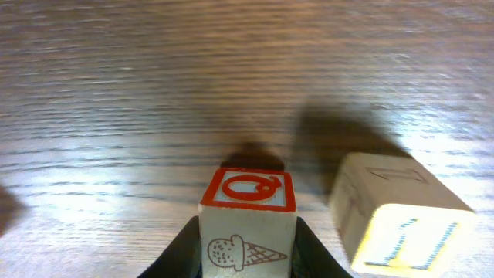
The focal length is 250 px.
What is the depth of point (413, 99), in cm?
8.9
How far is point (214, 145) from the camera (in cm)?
9.9
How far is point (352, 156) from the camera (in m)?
0.097
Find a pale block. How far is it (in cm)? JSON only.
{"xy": [248, 208], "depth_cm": 7.4}
